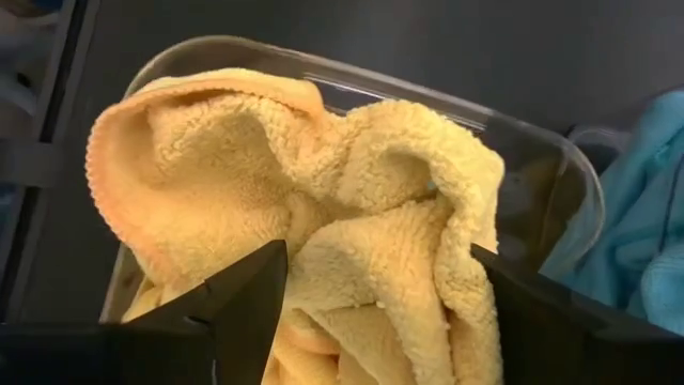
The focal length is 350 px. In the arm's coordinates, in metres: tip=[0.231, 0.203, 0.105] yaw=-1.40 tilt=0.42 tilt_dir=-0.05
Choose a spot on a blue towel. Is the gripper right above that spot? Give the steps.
Blue towel: pixel (627, 273)
Spot straight below the gripper: (377, 253)
Gap right in the image ≈ 0.139 m
Gap up in the image ≈ -0.018 m
Image right, in the arm's axes = (cos(yaw), sin(yaw)) = (cos(-1.40), sin(-1.40)) = (0.170, -0.985)
Image up, in the arm's axes = (-sin(yaw), cos(yaw)) = (0.985, 0.170)
Move = gap right × image right + gap up × image up = 0.139 × (0.170, -0.985) + (-0.018) × (0.985, 0.170) = (0.006, -0.140) m
Goal = tip + move = (0.231, 0.203) + (0.006, -0.140) = (0.237, 0.063) m
Distance to move = √(0.006² + (-0.140)²) = 0.140 m
Lined up (within 0.02 m)? 0.140 ≥ 0.02, so no
